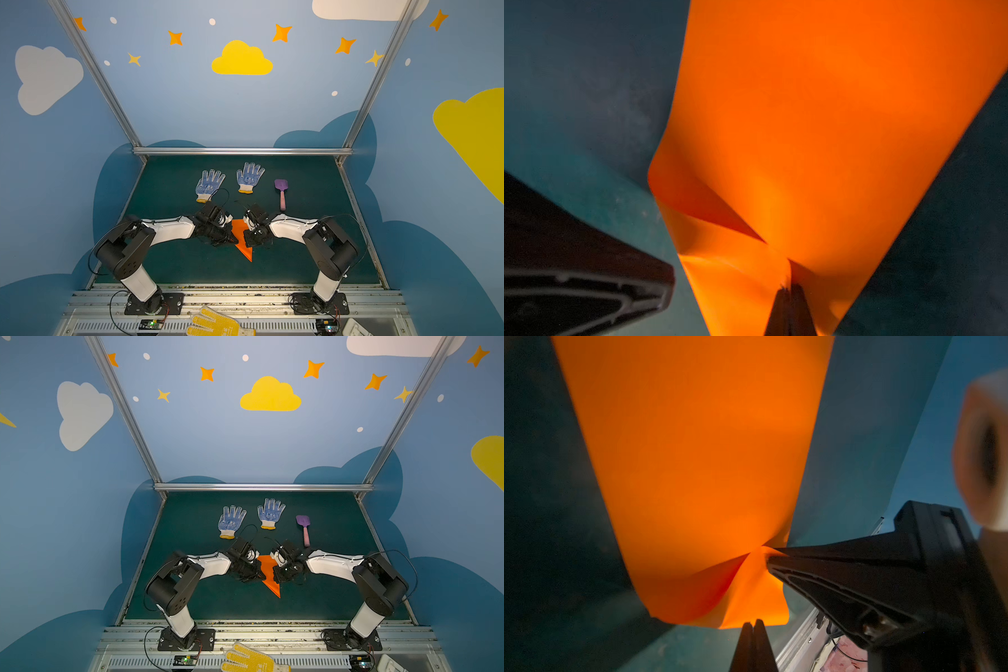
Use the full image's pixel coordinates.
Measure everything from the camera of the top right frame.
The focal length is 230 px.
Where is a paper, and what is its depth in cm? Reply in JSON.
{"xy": [827, 122], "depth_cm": 7.2}
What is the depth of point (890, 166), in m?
0.07
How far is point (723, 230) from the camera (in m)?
0.10
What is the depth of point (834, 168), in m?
0.08
